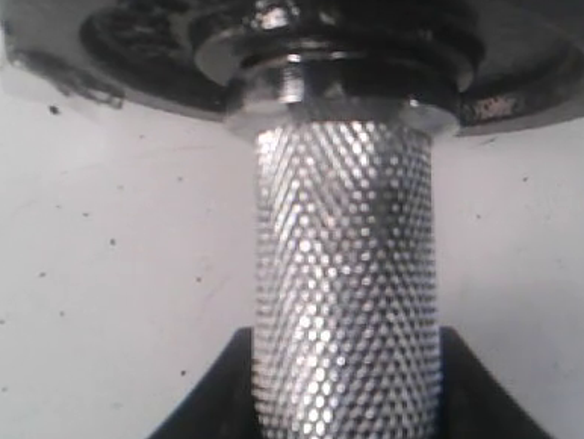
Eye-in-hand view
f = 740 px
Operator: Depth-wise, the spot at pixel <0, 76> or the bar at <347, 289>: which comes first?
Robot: The nearer one is the bar at <347, 289>.
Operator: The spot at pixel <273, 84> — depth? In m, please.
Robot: Somewhere near 0.084 metres.
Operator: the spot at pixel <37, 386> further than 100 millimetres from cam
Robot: yes
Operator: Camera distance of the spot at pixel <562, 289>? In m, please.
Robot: The spot at pixel <562, 289> sits about 0.180 metres away.
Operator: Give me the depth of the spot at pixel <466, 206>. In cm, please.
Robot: It's roughly 17.7 centimetres from the lens.
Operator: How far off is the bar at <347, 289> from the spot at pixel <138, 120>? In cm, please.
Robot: The distance is about 8.9 centimetres.
